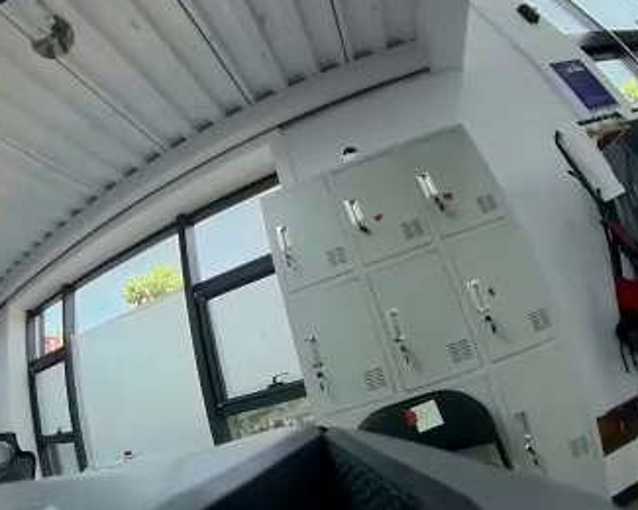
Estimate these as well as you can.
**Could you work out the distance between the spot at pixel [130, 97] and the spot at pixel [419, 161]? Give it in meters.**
That's roughly 1.76 m.

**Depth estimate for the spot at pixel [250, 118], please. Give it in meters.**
It's about 1.94 m away.

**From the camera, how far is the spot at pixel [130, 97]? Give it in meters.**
It's roughly 1.60 m from the lens.

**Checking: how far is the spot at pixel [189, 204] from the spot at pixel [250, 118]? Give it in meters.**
0.83 m or so.

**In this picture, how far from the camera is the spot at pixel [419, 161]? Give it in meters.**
That's 1.11 m.

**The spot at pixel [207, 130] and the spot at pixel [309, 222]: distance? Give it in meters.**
Around 1.41 m.

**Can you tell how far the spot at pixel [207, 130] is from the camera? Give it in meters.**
Roughly 2.03 m.

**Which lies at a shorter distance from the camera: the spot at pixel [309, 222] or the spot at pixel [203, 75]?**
The spot at pixel [309, 222], I think.

